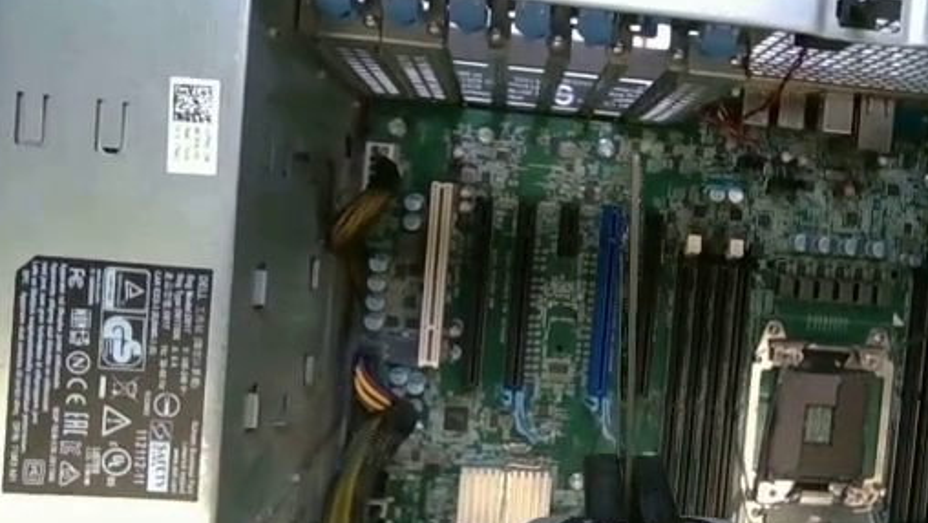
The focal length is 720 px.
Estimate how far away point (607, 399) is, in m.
0.352
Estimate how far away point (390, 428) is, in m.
0.277
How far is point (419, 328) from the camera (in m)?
0.343
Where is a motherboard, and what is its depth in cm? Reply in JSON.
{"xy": [689, 291], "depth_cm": 35.5}
